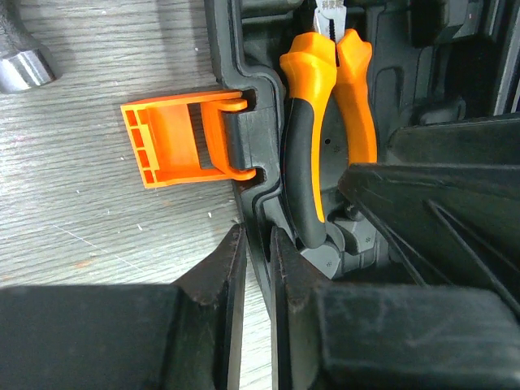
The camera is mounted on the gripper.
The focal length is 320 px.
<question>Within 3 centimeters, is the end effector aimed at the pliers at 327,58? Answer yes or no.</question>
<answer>No.</answer>
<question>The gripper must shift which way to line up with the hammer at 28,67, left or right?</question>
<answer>Left.</answer>
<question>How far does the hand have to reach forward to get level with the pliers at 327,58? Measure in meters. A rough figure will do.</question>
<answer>0.04 meters.</answer>
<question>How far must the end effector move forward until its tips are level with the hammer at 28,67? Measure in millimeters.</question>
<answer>13 millimeters.</answer>
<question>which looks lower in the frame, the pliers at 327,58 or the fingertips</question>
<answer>The fingertips.</answer>
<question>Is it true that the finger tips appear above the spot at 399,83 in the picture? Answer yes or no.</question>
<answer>No.</answer>
